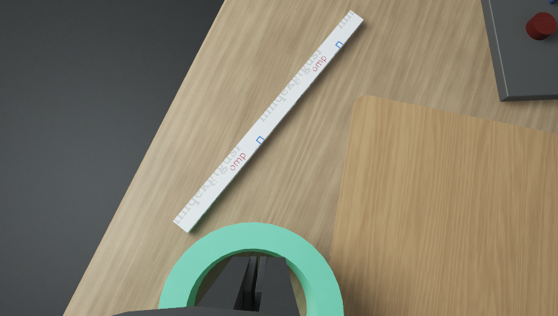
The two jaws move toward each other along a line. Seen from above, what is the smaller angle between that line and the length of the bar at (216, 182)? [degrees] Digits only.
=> 52
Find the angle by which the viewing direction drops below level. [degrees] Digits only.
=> 76
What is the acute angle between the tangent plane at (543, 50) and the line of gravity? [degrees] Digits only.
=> 90
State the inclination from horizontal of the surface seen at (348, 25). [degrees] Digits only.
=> 0
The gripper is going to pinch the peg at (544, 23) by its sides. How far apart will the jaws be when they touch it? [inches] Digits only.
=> 0.8
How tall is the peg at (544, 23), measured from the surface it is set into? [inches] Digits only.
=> 0.4
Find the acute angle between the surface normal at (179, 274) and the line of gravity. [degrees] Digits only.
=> 0
